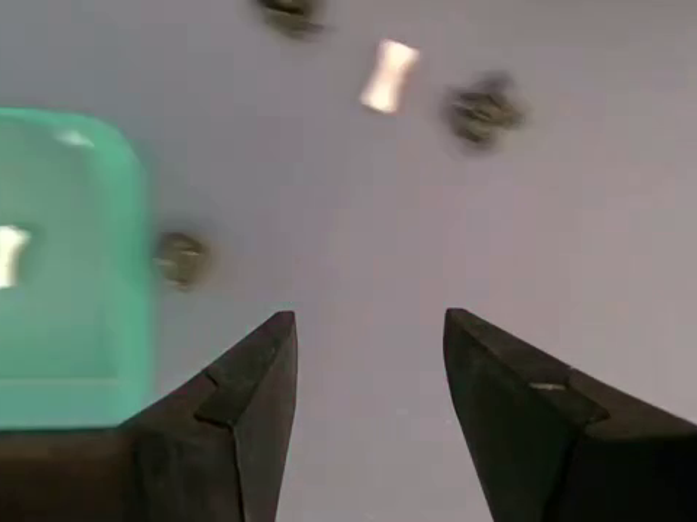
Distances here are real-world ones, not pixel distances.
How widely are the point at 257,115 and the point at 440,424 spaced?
0.559ft

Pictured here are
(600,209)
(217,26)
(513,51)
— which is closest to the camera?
(217,26)

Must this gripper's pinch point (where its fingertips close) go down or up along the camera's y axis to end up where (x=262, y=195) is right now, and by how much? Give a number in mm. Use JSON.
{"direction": "up", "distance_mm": 44}

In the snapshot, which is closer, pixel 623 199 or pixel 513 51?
pixel 513 51

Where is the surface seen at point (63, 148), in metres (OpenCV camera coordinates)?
(-0.104, -0.041, 0.166)

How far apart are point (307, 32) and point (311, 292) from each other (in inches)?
3.96

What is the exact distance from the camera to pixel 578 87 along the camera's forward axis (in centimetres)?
19.4

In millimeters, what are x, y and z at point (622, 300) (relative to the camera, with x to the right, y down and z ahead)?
(131, 19, 234)

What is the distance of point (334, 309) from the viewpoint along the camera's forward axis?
8.13 inches

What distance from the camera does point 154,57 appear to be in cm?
16.1

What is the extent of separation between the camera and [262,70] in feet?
0.556

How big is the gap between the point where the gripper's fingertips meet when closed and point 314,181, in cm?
9.3

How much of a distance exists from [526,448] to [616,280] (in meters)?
0.187

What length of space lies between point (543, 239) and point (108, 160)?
0.183 meters

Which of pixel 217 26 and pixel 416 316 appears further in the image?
pixel 416 316

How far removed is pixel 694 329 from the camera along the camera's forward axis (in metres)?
0.250

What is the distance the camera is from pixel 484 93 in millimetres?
187

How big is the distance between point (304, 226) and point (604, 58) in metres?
0.136

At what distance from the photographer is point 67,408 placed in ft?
0.655

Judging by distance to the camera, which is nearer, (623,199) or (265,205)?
(265,205)

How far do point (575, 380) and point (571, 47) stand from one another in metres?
0.162

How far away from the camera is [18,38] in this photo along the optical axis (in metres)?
0.152

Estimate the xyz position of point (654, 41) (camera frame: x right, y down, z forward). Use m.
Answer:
(0.121, -0.087, 0.194)

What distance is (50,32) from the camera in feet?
0.502

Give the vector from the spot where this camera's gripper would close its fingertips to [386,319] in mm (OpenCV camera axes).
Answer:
(12, 8, 103)

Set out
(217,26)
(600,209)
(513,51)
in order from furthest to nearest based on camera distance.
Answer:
(600,209), (513,51), (217,26)

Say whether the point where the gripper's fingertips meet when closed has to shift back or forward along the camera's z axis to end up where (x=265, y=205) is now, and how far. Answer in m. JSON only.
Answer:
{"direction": "forward", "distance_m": 0.076}
